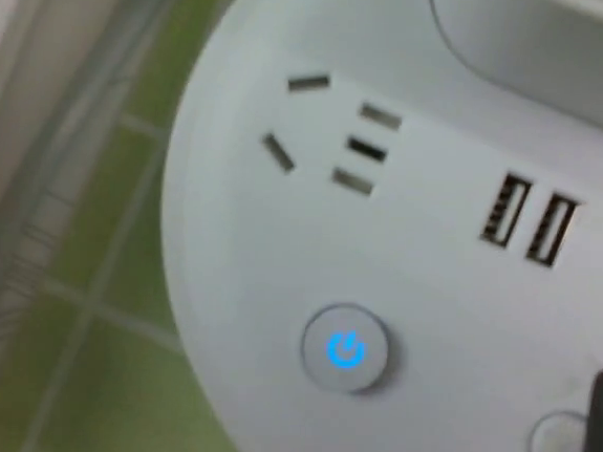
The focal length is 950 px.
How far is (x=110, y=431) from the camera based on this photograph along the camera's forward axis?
202 millimetres

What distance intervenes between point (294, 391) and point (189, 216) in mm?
36

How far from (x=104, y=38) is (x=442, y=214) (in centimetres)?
7.6

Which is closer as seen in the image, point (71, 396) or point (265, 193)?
point (265, 193)

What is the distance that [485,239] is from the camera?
0.546 feet

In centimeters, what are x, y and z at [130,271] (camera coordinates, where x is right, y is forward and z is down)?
(-3.6, 20.1, 0.9)

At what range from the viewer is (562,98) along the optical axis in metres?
0.155

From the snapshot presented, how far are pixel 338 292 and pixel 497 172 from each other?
35 mm

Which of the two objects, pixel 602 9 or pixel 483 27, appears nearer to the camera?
pixel 602 9

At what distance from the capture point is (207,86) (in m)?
0.171

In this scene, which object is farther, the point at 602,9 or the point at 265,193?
the point at 265,193

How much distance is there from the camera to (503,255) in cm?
16.6

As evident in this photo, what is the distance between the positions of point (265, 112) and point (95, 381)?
0.073 meters

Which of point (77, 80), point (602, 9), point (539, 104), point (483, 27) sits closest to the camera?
point (602, 9)

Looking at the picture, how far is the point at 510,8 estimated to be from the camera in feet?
0.411

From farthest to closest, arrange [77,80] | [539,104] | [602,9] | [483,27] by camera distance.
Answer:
[77,80] → [539,104] → [483,27] → [602,9]

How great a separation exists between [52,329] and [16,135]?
42 millimetres

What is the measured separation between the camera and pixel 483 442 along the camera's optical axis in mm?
168

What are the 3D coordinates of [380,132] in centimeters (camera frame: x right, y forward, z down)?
(1.4, 16.6, -1.6)

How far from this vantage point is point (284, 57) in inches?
6.59

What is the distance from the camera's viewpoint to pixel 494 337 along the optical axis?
6.56 inches

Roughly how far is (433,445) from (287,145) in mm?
59

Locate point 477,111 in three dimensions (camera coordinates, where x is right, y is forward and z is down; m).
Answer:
(0.031, 0.166, -0.020)
